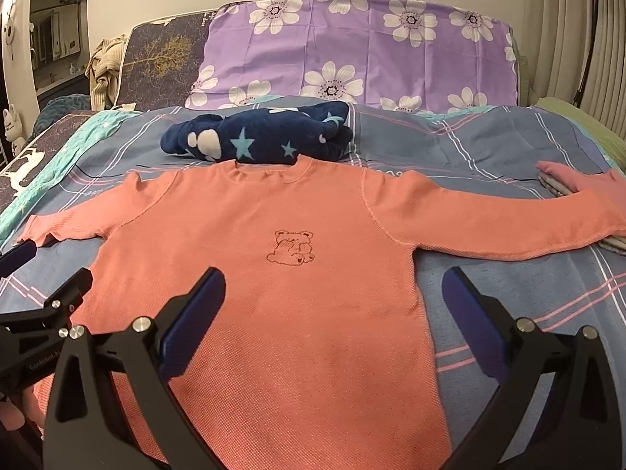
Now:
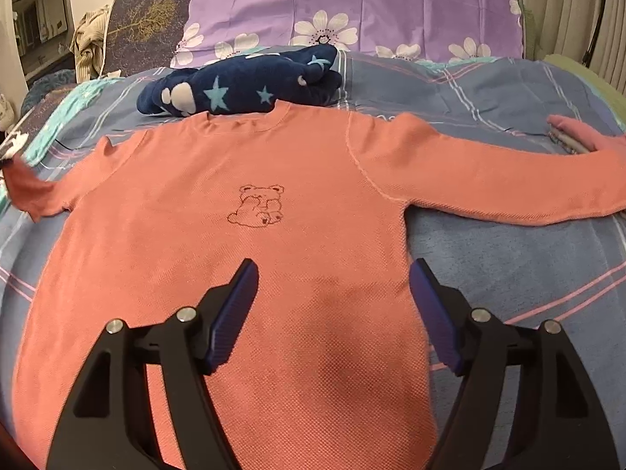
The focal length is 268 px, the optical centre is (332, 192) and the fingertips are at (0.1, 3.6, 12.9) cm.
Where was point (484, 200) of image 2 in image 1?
[476, 241]
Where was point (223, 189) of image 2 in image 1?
[260, 233]
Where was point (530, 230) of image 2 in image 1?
[514, 264]
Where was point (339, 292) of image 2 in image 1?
[360, 317]
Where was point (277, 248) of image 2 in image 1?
[310, 282]
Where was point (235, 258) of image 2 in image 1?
[275, 290]
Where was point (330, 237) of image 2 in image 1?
[353, 274]
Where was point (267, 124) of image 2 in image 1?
[292, 176]
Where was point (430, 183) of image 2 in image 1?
[433, 229]
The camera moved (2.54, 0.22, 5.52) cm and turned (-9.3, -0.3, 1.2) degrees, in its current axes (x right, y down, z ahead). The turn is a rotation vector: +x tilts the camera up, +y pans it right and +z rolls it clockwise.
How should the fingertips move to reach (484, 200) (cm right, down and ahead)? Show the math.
Same point in image 1: (476, 241)
Lens distortion: too large to triangulate
Depth by eye ≈ 21.5 cm
Right of the camera ≈ 13.8 cm
Down from the camera ≈ 0.7 cm
Offset = (right, down, depth) − fingertips = (13.8, 0.7, 21.5) − (0.1, 3.6, 12.9) = (13.7, -2.9, 8.6) cm
Would closing now pinch that exact spot? no
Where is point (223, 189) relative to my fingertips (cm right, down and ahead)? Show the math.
Same point in image 1: (260, 233)
Lens distortion: too large to triangulate
Depth by eye ≈ 24.8 cm
Right of the camera ≈ -10.7 cm
Down from the camera ≈ -0.2 cm
Offset = (right, down, depth) − fingertips = (-10.7, -0.2, 24.8) − (0.1, 3.6, 12.9) = (-10.8, -3.8, 11.9) cm
Would closing now pinch that exact spot? no
